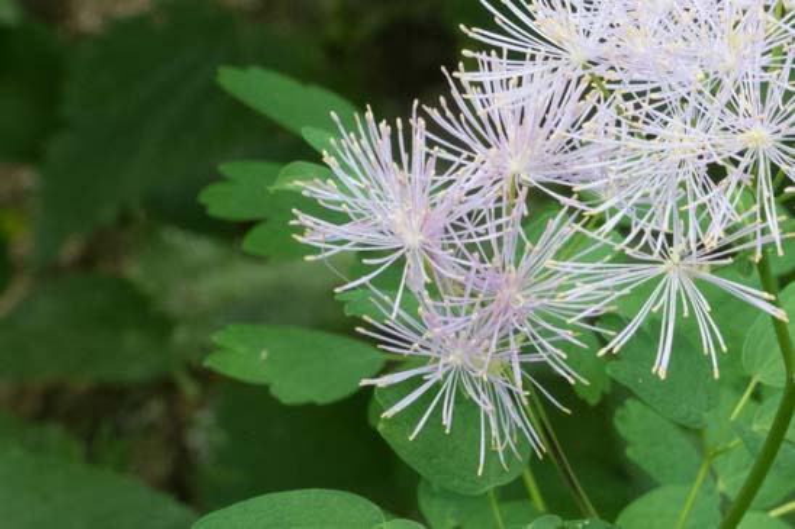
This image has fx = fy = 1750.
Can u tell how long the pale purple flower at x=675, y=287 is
21 millimeters
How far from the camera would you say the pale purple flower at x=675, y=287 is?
171 millimeters
